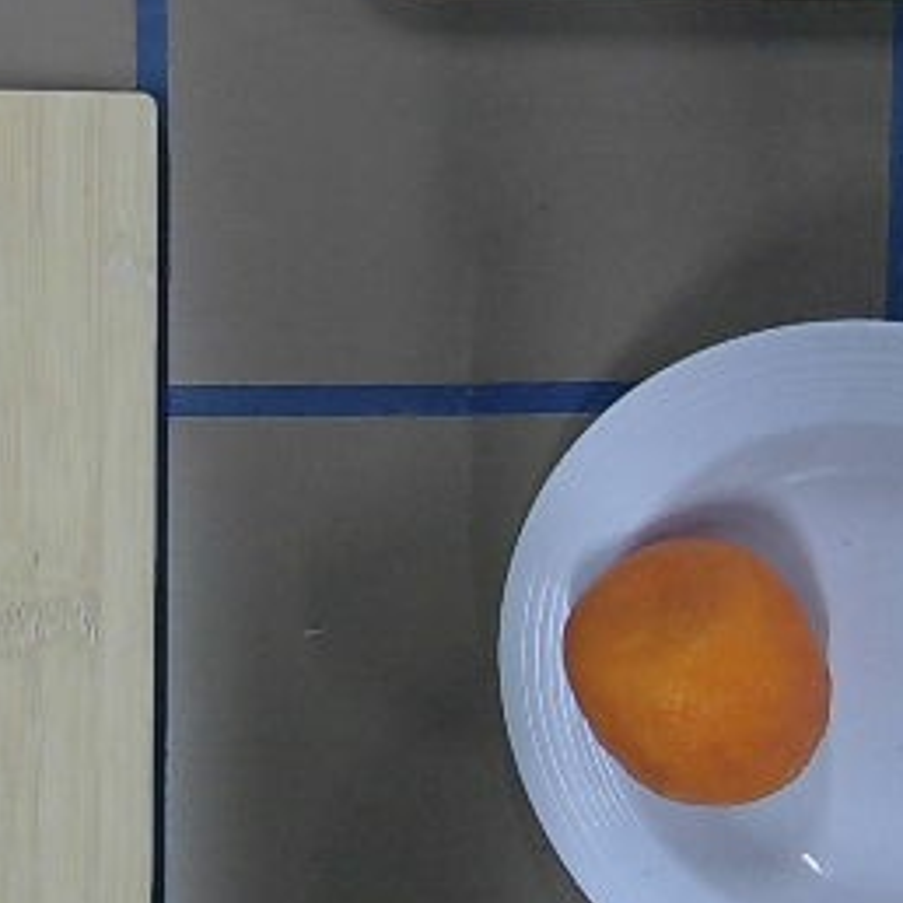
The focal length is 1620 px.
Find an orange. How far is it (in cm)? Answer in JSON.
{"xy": [694, 652], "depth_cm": 48.3}
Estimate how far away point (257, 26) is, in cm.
50.6
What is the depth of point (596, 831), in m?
0.50
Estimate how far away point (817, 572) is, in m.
0.51
